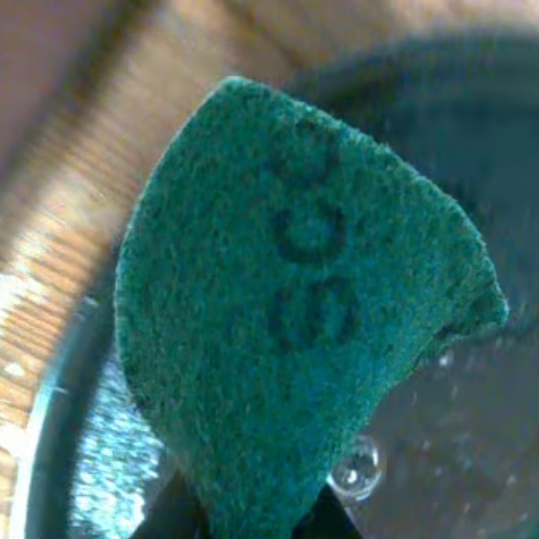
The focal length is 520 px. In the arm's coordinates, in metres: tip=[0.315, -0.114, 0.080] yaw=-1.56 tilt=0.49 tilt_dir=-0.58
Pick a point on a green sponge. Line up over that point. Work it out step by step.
Green sponge: pixel (308, 278)
Spot straight below the gripper: (241, 468)
Offset right in the image ≈ 0.002 m
Offset up in the image ≈ 0.036 m
Image right, in the arm's axes = (cos(yaw), sin(yaw)) = (cos(-1.56), sin(-1.56)) = (0.011, -1.000)
Image up, in the arm's axes = (-sin(yaw), cos(yaw)) = (1.000, 0.011)
Move = offset right × image right + offset up × image up = 0.002 × (0.011, -1.000) + 0.036 × (1.000, 0.011) = (0.036, -0.002) m
New position = tip + move = (0.315, -0.114) + (0.036, -0.002) = (0.351, -0.116) m
Distance to move = √(0.036² + (-0.002)²) = 0.036 m
Already lined up (within 0.02 m)? 0.036 ≥ 0.02, so no
